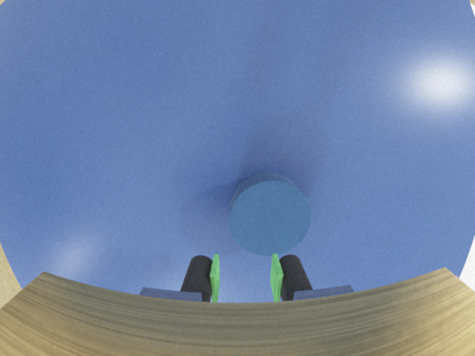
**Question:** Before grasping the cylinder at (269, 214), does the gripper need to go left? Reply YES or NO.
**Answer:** NO

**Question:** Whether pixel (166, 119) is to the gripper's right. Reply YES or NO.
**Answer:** NO

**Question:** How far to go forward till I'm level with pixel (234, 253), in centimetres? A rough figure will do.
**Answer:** 5

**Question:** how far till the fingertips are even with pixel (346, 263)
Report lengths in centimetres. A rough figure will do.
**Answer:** 5

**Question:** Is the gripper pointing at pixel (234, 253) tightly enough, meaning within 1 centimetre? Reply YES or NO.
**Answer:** NO

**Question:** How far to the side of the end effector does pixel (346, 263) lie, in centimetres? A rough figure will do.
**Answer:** right: 8

